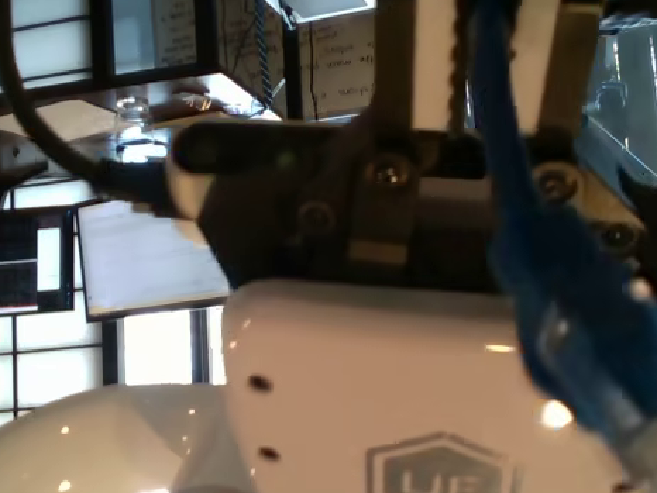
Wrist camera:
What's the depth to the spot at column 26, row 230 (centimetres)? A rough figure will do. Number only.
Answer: 238
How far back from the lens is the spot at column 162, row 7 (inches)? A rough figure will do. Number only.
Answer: 102
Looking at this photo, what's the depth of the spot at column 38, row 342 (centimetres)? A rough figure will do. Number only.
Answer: 260
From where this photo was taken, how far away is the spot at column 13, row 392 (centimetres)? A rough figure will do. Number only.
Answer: 262
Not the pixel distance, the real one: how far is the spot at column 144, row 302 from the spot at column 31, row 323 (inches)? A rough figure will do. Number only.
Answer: 23
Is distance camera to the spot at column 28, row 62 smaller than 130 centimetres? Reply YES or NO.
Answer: NO.
